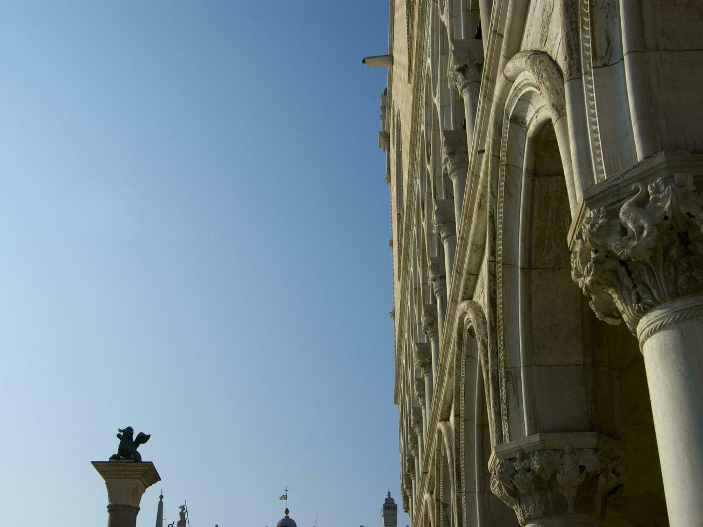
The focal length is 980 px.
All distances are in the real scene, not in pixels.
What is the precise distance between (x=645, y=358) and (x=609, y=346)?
13.0 feet

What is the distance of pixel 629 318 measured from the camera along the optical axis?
5.84 meters

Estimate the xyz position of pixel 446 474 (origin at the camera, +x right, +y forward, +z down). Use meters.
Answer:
(1.69, 17.50, 3.78)

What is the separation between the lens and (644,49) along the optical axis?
6.10 metres

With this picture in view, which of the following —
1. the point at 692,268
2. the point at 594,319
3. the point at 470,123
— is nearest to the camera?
the point at 692,268

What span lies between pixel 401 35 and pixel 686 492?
23447 millimetres

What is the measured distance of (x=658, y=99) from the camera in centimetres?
590

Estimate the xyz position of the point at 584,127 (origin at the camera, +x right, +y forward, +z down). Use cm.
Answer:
(151, 633, -88)

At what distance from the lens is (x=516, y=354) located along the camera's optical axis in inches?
367

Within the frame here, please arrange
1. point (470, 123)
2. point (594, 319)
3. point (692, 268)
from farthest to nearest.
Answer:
1. point (470, 123)
2. point (594, 319)
3. point (692, 268)

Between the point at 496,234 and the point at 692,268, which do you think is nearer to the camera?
the point at 692,268

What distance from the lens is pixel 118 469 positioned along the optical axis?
19.9 m

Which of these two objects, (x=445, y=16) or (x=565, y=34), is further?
(x=445, y=16)

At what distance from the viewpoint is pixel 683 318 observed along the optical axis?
17.8ft

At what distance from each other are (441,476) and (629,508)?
3454 mm

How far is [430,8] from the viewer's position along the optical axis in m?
16.8

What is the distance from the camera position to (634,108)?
19.3ft

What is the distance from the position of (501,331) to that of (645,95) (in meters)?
3.97

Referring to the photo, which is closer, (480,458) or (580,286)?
(580,286)

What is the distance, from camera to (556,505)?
8745 mm

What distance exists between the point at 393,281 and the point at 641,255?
3488 cm

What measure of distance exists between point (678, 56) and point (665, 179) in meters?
1.01

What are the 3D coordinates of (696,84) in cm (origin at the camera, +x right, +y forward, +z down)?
(211, 596, -109)
